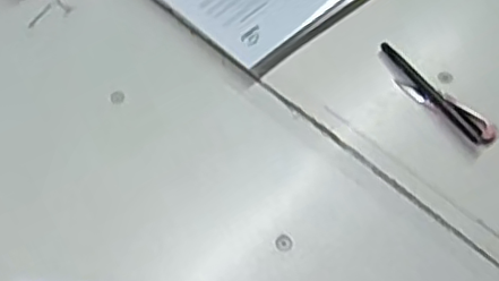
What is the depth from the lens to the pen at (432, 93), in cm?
63.6
